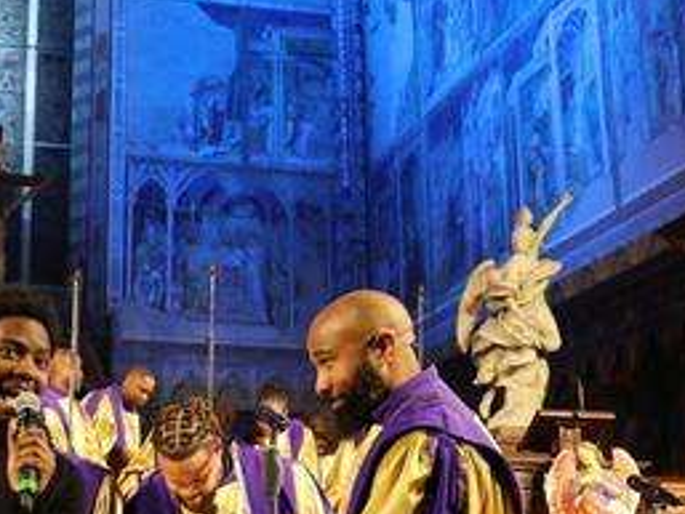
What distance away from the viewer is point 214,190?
18040 millimetres

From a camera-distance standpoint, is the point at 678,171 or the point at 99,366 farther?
the point at 99,366

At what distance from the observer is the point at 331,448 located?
771 cm

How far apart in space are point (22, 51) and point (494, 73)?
702 cm

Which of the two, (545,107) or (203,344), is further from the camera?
(203,344)

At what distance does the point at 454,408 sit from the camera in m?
2.72

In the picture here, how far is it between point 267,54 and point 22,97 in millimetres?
3512

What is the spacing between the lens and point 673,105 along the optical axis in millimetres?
12411

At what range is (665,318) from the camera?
11414 millimetres

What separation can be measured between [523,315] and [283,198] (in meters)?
8.72

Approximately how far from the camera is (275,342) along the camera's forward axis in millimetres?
17798

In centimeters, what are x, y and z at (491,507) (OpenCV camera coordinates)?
(28, 48, 260)

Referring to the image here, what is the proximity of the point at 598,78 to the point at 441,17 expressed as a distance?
3954mm

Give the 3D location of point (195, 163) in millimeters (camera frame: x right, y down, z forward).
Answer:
(-1997, -1265, 18059)

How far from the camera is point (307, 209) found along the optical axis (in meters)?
18.5

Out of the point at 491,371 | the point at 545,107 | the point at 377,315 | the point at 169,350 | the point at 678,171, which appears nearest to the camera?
the point at 377,315

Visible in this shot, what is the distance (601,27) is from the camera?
44.7 feet

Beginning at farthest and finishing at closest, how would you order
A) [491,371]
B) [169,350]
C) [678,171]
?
[169,350] → [678,171] → [491,371]

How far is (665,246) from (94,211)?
27.7 ft

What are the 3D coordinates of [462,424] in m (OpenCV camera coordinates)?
(0.23, 0.33, 2.67)

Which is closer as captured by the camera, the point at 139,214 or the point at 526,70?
the point at 526,70

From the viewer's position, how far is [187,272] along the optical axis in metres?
17.7

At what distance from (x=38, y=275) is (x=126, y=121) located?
243 centimetres
